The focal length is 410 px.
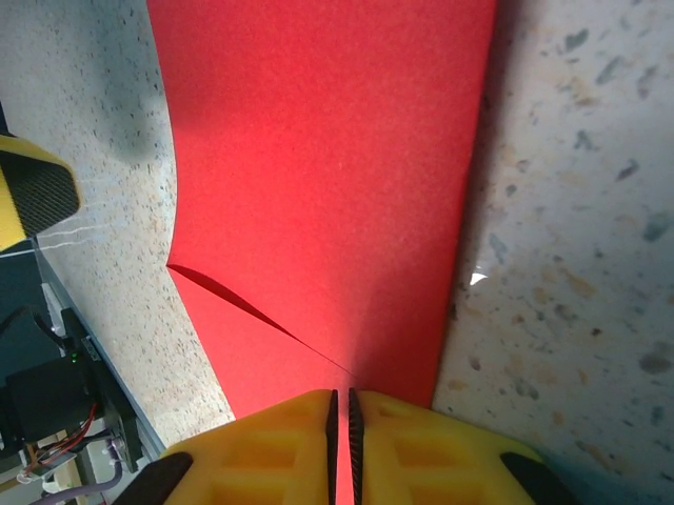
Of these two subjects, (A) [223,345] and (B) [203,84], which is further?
(A) [223,345]

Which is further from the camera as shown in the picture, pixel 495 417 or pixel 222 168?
pixel 222 168

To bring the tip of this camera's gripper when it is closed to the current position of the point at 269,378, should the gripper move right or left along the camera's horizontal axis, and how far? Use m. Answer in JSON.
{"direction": "left", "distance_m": 0.021}

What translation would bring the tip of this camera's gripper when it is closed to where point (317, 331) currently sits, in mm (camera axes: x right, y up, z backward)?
(-6, 17, -3)

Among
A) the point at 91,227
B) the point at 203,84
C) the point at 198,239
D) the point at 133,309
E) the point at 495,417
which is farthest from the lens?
the point at 91,227

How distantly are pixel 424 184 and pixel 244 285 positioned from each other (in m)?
0.066

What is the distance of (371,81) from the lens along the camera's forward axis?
0.067 meters

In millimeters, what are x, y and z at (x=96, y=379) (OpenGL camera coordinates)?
(-212, -107, -357)

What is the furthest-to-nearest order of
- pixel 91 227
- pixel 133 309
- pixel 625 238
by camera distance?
pixel 91 227 → pixel 133 309 → pixel 625 238

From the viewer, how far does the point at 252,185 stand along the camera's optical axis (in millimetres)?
100

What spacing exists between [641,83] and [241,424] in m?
0.075

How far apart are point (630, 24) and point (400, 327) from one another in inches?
2.15

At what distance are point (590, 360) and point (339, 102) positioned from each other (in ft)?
0.185

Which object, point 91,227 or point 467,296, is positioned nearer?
point 467,296

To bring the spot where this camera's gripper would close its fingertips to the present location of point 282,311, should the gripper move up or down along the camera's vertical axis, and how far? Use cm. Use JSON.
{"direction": "up", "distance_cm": 2.1}

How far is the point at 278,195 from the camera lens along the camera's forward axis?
0.306 ft

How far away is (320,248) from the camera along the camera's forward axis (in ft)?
0.286

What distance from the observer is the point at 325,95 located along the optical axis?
0.246ft

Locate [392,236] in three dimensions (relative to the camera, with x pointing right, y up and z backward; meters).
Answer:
(0.009, 0.004, -0.073)

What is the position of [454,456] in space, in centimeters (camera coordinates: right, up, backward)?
(1.9, -3.2, -6.6)

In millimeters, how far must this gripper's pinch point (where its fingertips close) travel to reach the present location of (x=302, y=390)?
19

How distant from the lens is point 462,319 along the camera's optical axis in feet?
0.228

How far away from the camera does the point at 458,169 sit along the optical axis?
0.061 m

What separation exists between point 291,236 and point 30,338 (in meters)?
0.699

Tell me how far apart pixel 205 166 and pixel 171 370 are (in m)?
0.136

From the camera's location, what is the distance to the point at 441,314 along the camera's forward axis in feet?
0.231

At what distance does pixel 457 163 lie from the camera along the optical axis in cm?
6.1
